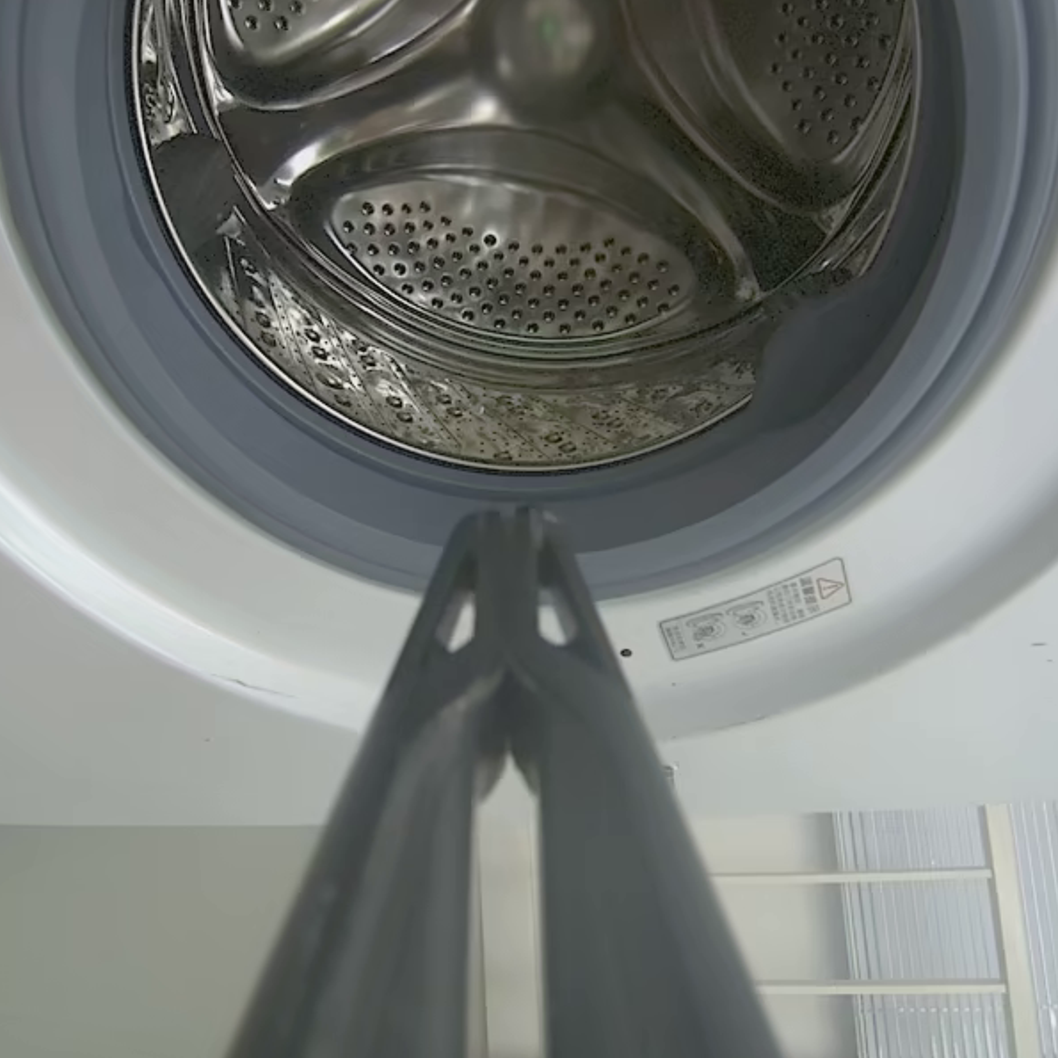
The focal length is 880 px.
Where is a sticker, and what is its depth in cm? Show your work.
Location: (808, 594)
Endpoints: (667, 645), (846, 580)
Apparent span = sqrt((846 - 667)**2 + (645 - 580)**2) = 190 px
Real span ~ 8.2 cm
Depth = focal length * real span / apparent span = 880 * 8.2 / 190 = 38.0 cm
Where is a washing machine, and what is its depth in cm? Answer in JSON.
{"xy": [89, 235], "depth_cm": 31.2}
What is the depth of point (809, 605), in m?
0.376
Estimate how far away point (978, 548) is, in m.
0.344
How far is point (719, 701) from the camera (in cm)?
40.0
